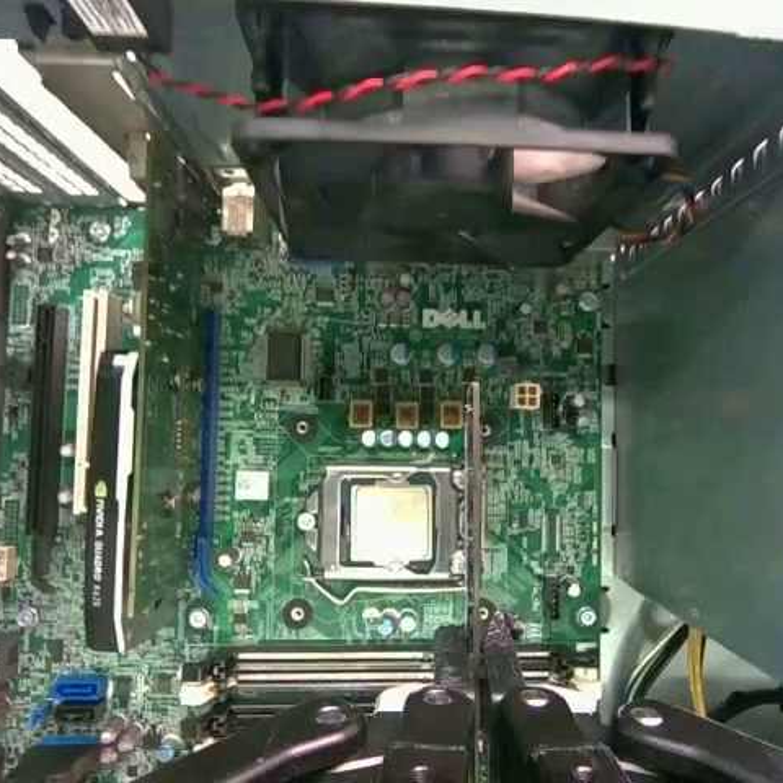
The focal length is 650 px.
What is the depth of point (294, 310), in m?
0.27
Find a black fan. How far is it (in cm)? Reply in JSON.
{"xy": [470, 172], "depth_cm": 15.9}
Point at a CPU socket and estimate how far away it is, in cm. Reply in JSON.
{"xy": [390, 517], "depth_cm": 26.0}
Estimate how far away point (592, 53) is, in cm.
12.7
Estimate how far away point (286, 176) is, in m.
0.17
